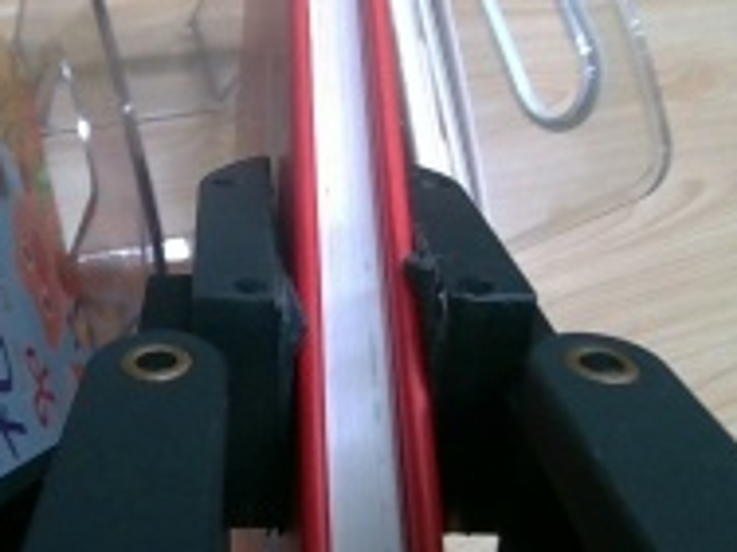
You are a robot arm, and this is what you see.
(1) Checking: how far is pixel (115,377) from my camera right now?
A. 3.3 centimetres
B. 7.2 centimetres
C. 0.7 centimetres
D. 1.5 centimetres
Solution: B. 7.2 centimetres
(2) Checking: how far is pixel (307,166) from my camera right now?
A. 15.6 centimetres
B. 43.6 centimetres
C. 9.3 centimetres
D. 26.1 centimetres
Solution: C. 9.3 centimetres
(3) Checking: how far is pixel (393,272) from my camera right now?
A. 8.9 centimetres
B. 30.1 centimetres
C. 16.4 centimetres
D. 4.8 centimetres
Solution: A. 8.9 centimetres
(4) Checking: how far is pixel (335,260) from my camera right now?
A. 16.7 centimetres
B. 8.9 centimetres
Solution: B. 8.9 centimetres
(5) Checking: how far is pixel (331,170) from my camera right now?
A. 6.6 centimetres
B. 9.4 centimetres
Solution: B. 9.4 centimetres
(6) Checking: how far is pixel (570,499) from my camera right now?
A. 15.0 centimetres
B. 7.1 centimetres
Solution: B. 7.1 centimetres
